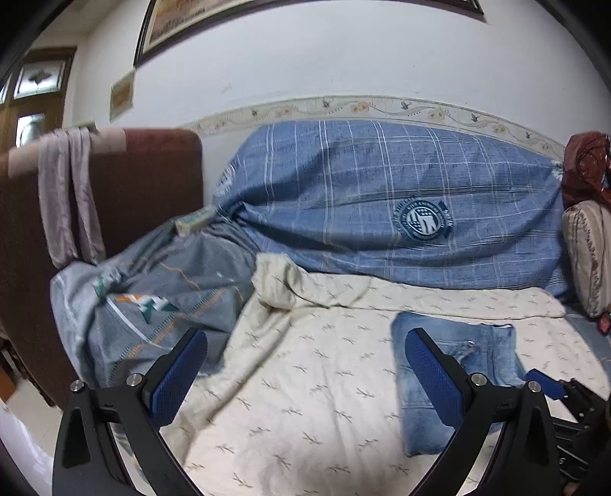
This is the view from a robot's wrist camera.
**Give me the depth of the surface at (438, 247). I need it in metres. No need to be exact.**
It's roughly 0.50 metres from the lens.

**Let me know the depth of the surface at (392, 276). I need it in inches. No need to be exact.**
21 inches from the camera.

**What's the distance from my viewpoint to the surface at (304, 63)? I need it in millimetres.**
The camera is 690 millimetres from the surface at (304, 63).

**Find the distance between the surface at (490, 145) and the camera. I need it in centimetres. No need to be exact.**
47 centimetres from the camera.

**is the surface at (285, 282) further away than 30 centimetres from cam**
Yes.

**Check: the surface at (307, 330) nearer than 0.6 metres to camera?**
Yes.

